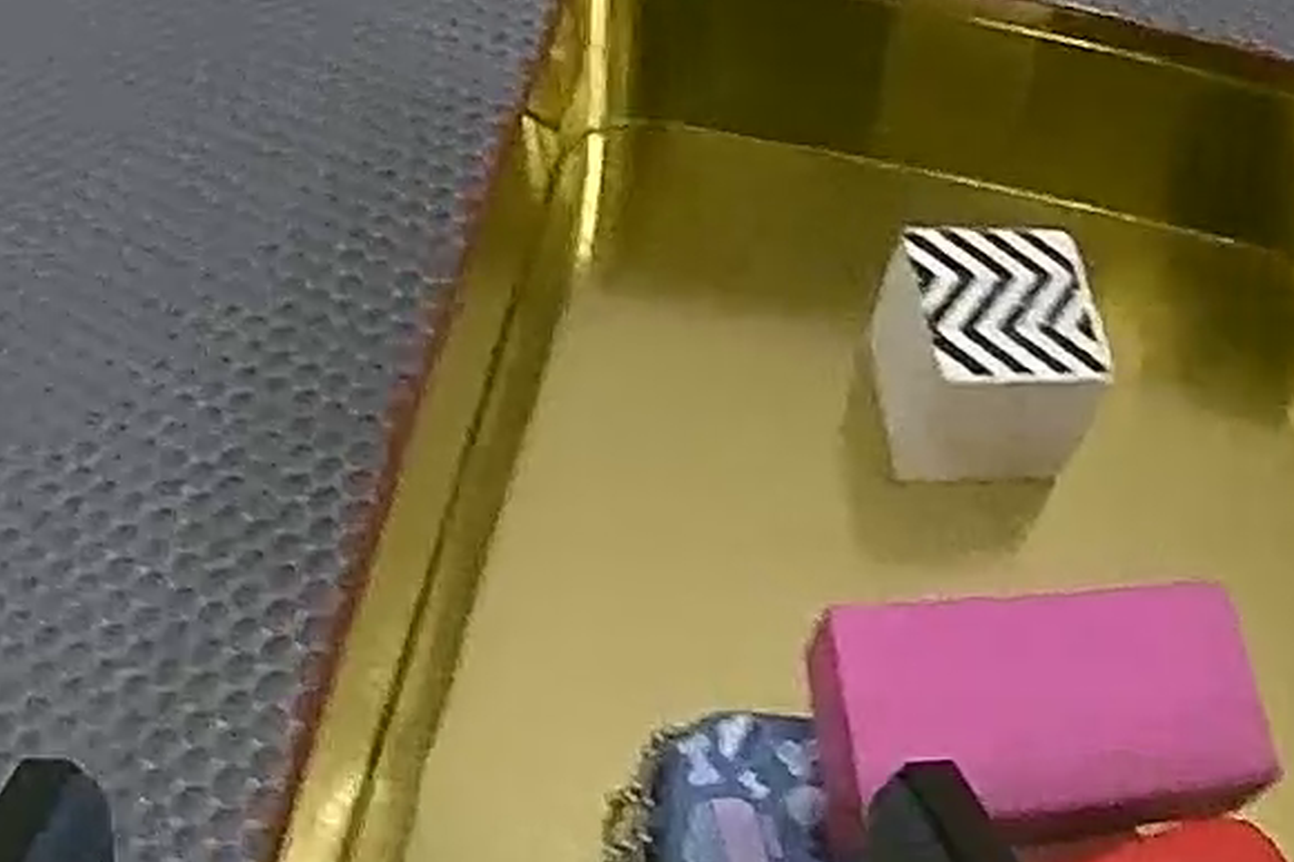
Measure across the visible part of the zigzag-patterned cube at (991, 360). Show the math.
Physical size ≈ 4.2 cm
Endpoints: (991, 226), (991, 482)
Size in pixels = 482 - 226 = 256 px
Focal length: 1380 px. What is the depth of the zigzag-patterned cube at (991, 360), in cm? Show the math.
Distance from the camera = focal length · physical size / size in pixels = 1380 · 4.2 / 256 = 22.6 cm
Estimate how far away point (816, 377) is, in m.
0.234
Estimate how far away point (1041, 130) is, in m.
0.238
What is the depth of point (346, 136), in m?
0.280
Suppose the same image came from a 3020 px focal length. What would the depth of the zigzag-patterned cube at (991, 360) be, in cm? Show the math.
Distance from the camera = focal length · physical size / size in pixels = 3020 · 4.2 / 256 = 49.5 cm
